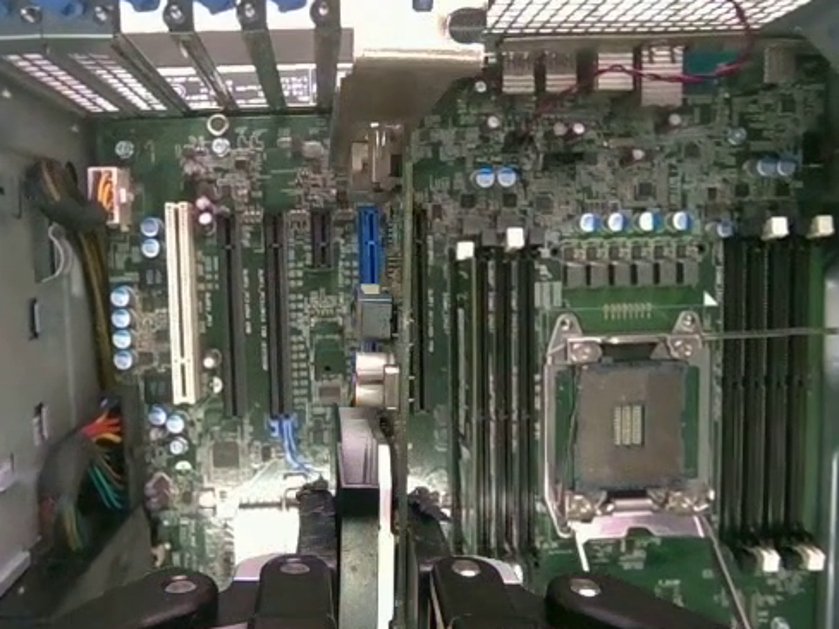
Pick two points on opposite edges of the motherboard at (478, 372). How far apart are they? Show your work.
True span: about 31.1 cm
Opposite edges: (126, 390), (818, 356)
Apparent span = sqrt((818 - 126)^2 + (390 - 356)^2) = 693 px
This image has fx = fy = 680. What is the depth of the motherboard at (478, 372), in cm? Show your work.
Distance = focal length * true span / apparent span = 680 * 31.1 / 693 = 30.5 cm
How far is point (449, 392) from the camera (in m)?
0.30
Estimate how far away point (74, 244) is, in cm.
27.8
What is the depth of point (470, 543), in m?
0.30
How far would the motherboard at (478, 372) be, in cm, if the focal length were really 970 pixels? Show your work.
Distance = focal length * true span / apparent span = 970 * 31.1 / 693 = 43.5 cm
